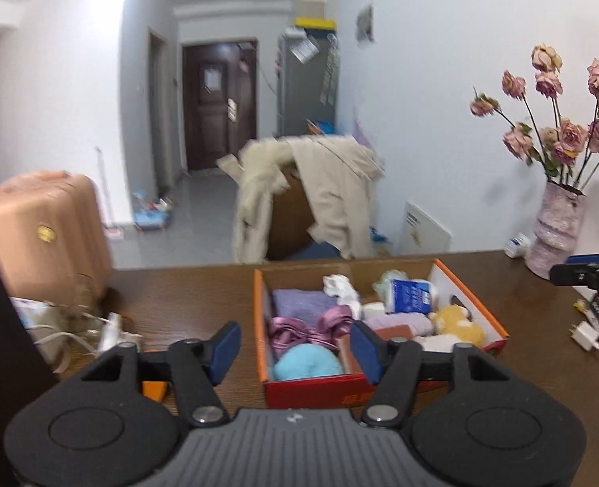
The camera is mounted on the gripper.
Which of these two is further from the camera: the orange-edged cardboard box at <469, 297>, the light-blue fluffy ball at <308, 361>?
the orange-edged cardboard box

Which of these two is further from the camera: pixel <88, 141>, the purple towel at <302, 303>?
pixel <88, 141>

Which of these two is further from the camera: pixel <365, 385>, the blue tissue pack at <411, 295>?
the blue tissue pack at <411, 295>

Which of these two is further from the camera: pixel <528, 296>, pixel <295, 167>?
pixel <295, 167>

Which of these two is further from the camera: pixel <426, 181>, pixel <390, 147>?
pixel <390, 147>

